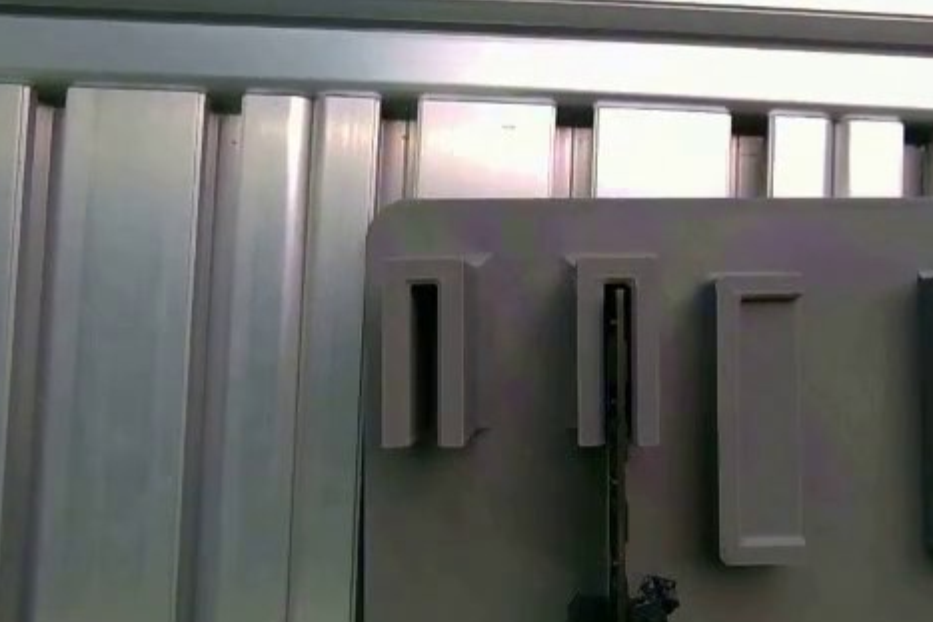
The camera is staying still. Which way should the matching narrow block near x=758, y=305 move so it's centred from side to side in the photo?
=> Left.
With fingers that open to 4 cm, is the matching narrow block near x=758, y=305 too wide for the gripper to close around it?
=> Nope.
